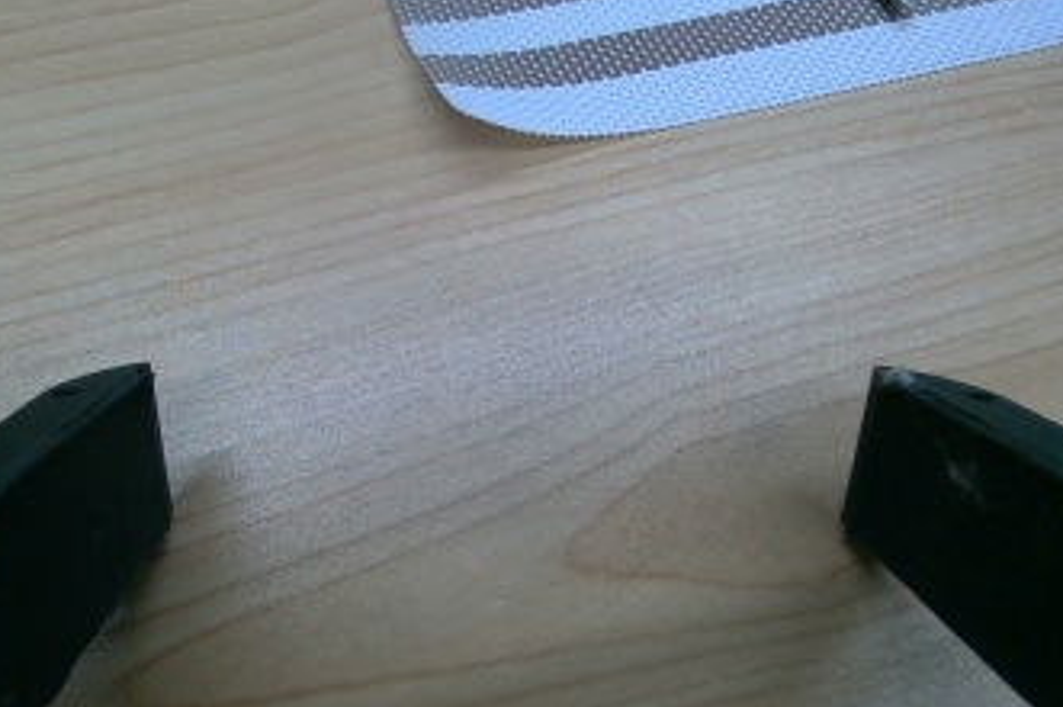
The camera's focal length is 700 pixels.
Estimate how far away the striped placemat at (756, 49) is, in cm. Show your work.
Actual size: about 12.2 cm
Edges: (412, 49), (1032, 49)
Size in pixels = 1032 - 412 = 620 px
Depth = focal length * actual size / size in pixels = 700 * 12.2 / 620 = 13.8 cm
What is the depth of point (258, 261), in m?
0.116
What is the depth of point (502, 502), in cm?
9.8
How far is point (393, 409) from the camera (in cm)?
10.4
